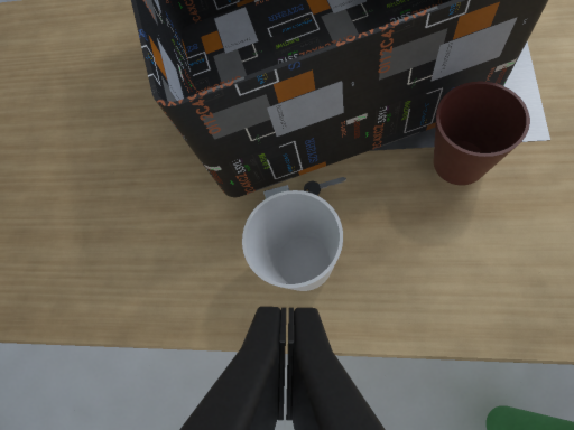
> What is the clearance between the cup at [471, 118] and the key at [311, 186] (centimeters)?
10
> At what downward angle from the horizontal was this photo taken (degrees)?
68
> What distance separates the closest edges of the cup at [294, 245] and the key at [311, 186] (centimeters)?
4
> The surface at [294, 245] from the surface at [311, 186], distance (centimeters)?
7
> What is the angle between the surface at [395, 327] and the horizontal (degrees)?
0
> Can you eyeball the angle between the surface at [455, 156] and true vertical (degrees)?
8
